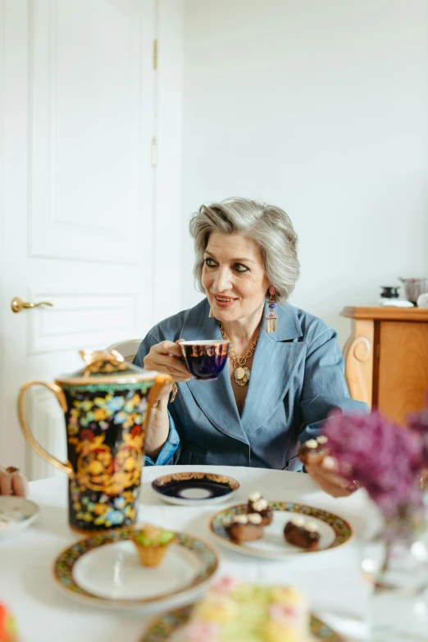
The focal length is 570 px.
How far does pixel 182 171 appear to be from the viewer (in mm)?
3047

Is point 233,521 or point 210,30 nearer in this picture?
point 233,521

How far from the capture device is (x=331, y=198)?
2.75 m

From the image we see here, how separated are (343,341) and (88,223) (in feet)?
4.36

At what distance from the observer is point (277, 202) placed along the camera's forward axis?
286 cm

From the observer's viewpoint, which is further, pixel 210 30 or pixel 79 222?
pixel 210 30

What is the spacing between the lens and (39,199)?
205cm

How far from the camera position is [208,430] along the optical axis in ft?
4.99

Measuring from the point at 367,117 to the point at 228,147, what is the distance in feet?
2.34

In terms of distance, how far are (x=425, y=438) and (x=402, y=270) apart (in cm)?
222

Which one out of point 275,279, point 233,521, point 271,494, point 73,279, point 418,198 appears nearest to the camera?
point 233,521

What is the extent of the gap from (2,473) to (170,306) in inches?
80.1

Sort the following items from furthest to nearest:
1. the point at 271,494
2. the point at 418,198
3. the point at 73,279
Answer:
the point at 418,198 → the point at 73,279 → the point at 271,494

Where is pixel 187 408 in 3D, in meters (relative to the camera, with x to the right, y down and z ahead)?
(-0.07, 0.24, 1.54)

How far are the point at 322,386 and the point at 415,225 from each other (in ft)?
4.60

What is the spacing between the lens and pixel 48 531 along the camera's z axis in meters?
0.83

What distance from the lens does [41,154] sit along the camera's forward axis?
205 centimetres

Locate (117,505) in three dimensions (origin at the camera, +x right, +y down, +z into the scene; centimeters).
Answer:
(-13, 25, 77)

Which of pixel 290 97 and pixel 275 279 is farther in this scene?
pixel 290 97

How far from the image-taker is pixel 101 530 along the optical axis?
30.6 inches

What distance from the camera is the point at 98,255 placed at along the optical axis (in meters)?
2.36

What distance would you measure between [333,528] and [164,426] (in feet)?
2.27

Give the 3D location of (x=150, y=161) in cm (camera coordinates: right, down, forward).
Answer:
(-31, -77, 274)
